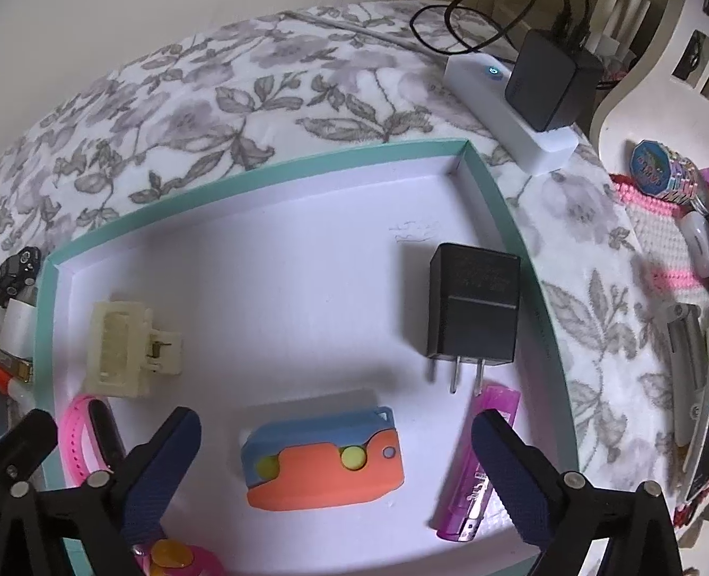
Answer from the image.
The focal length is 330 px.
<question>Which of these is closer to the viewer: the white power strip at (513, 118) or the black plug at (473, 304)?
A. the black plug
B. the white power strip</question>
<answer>A. the black plug</answer>
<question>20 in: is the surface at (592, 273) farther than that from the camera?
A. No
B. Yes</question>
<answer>A. No</answer>
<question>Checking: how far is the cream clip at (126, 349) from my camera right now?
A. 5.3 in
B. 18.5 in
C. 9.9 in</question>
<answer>A. 5.3 in</answer>
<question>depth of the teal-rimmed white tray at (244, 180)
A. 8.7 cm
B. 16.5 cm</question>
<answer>B. 16.5 cm</answer>
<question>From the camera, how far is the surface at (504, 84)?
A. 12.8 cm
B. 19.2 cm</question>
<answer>B. 19.2 cm</answer>
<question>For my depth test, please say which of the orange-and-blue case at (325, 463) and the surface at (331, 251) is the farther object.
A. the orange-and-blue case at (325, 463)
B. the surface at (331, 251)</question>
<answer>B. the surface at (331, 251)</answer>
